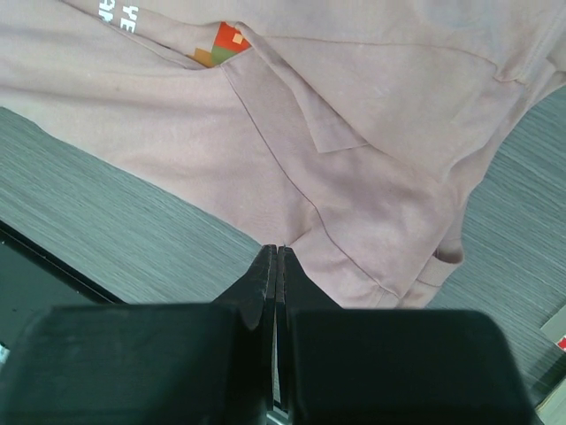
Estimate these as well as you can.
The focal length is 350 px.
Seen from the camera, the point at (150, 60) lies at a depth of 27.0 cm.
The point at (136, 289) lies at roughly 32.8 cm from the camera.
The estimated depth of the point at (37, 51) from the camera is 28.8 cm.
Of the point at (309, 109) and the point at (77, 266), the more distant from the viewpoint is the point at (77, 266).
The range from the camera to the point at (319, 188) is 26.4 cm.
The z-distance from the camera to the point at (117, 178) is 30.9 cm.
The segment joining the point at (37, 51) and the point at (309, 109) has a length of 23.6 cm.
